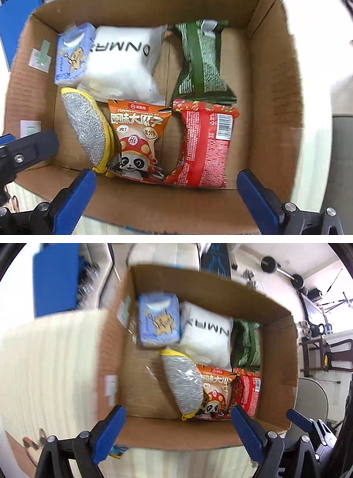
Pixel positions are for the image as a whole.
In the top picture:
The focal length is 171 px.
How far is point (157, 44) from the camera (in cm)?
19.5
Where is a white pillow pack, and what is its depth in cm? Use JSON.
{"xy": [120, 67], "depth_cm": 18.1}
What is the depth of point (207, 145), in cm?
18.1
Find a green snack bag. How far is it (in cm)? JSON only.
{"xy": [201, 64], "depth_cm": 17.3}
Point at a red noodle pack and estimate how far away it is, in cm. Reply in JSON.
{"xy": [203, 147], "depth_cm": 18.1}
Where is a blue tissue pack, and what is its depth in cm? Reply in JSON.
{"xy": [72, 56], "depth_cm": 21.7}
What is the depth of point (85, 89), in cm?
20.3
